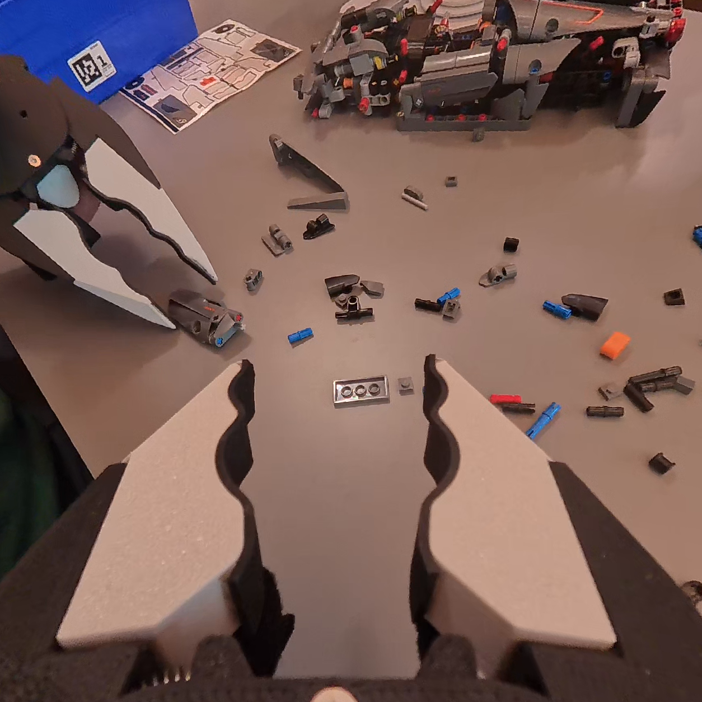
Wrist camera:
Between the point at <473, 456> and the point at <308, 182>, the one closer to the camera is the point at <473, 456>.
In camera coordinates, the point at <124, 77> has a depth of 0.530 m.
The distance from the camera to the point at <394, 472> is 0.231 m.
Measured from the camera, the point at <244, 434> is 0.110 m away.
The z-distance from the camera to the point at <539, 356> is 0.257 m.
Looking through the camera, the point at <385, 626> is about 0.190 m away.
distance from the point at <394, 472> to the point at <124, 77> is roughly 0.540 m
